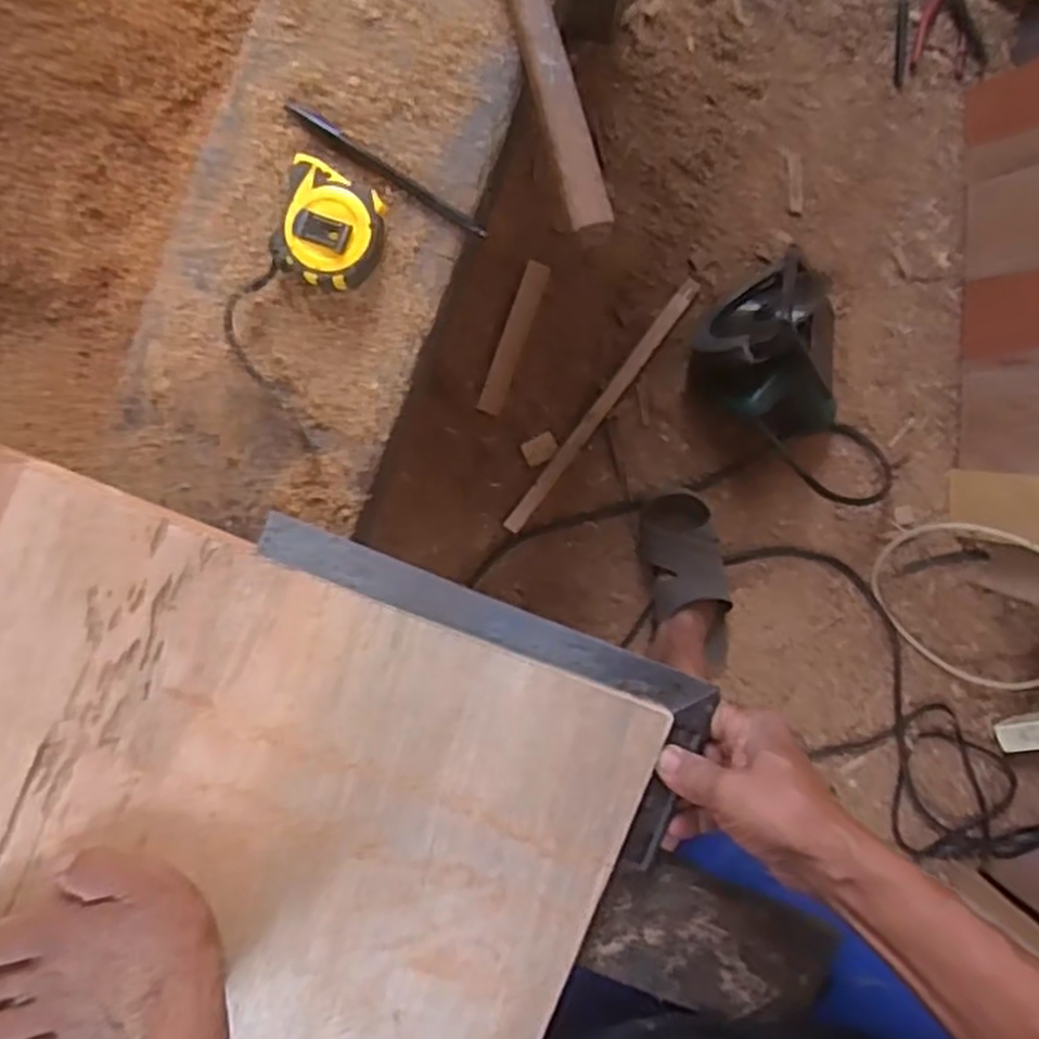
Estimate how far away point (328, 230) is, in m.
0.511
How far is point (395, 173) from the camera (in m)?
0.544
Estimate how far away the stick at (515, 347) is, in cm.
117.9
